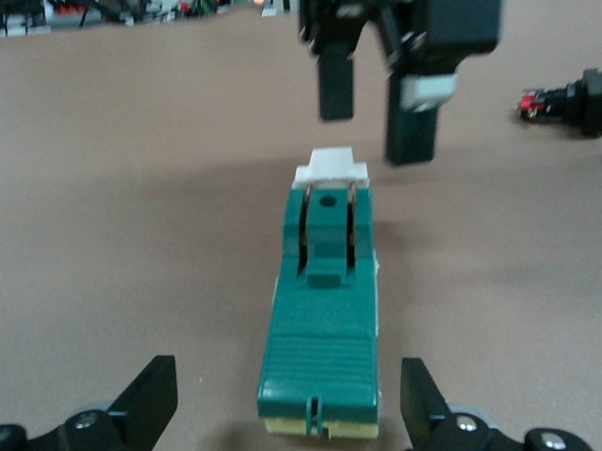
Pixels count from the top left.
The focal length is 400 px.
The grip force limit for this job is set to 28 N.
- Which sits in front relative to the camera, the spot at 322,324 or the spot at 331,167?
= spot at 322,324
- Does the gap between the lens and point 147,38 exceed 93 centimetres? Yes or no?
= No.
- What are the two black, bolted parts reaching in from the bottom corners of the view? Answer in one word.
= Fingers
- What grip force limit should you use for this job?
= The grip force limit is 28 N.
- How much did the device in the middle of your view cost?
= I can't tell its price from the photo.
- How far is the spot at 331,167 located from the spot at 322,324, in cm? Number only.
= 8.8
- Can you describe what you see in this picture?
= A green block-shaped device with a white top piece and a pale base is on a plain brownish surface, with black gripper fingers at the bottom corners and other black mechanical parts above it.
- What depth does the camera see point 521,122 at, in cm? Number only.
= 32.3
